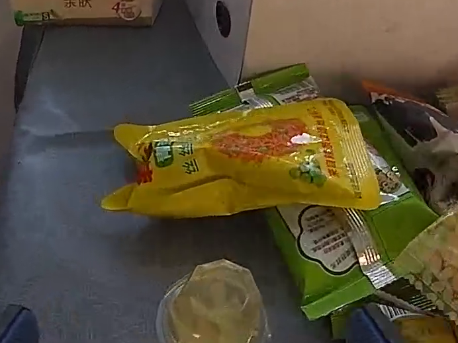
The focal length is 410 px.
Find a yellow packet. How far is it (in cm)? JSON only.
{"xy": [304, 152], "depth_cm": 16.5}
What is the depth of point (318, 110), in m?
0.192
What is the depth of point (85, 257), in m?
0.180
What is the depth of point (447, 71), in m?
0.250
